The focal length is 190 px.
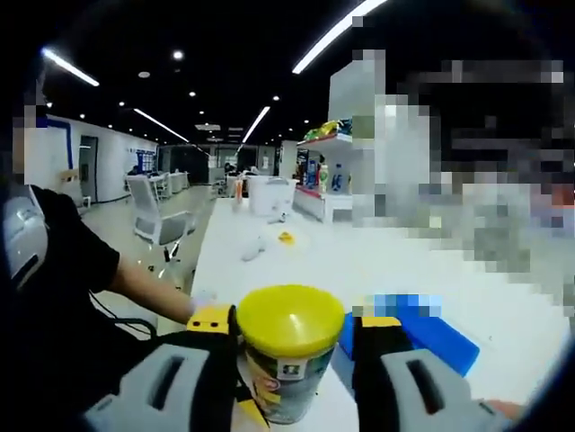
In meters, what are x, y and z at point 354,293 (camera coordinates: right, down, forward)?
(0.153, 0.205, 0.460)

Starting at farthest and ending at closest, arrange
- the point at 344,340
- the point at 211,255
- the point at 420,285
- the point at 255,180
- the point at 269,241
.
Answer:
the point at 255,180, the point at 269,241, the point at 211,255, the point at 420,285, the point at 344,340

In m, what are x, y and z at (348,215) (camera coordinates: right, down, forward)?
(0.378, -0.011, 1.361)

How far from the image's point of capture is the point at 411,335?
286 millimetres

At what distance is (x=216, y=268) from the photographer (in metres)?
0.525

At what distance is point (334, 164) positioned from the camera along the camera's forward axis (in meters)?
1.476

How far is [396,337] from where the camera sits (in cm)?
6.4

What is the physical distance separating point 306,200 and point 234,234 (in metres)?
0.645

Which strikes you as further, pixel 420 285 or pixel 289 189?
pixel 289 189

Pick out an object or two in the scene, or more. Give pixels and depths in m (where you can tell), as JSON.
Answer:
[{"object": "blue box", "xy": [427, 330], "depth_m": 0.255}, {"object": "yellow lid", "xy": [288, 318]}]

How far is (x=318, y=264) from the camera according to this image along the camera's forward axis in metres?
0.624

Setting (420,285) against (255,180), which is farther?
(255,180)

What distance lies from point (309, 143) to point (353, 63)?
2.903ft

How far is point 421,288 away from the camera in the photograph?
1.519 ft

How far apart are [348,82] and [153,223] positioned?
2.015m

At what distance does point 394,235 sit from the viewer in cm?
98.3

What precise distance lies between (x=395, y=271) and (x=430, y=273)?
154mm

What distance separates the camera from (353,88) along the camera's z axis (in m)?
1.261
